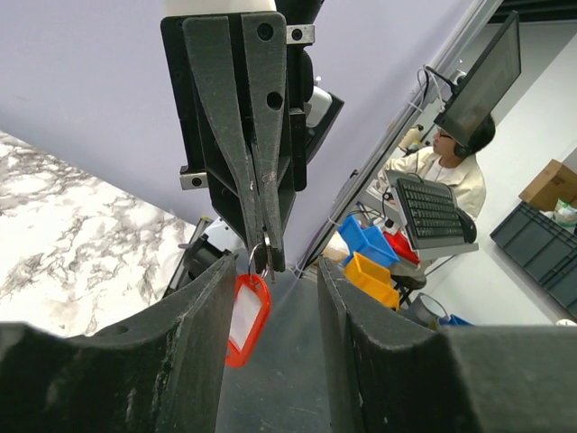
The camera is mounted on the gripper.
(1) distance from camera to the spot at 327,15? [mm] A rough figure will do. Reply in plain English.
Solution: The spot at 327,15 sits about 727 mm away.
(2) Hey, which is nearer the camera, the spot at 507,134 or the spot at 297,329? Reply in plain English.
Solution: That's the spot at 297,329.
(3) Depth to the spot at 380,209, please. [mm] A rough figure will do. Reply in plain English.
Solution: Looks like 908 mm.
